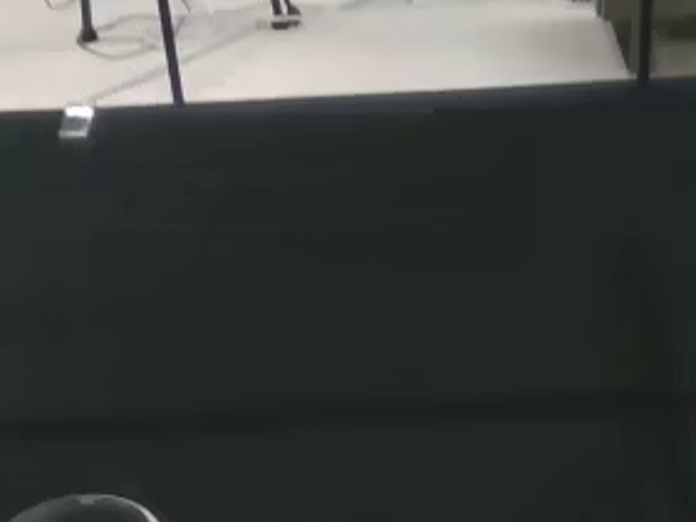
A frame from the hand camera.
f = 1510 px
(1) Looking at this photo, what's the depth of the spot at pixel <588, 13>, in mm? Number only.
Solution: 2724
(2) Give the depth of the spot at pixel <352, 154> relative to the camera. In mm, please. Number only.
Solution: 973
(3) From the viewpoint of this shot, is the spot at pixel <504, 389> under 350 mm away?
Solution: no
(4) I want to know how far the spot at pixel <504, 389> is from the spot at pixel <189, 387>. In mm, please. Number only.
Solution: 164
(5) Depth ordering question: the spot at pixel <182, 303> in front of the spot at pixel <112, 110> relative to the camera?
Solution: yes
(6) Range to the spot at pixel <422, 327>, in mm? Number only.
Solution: 819
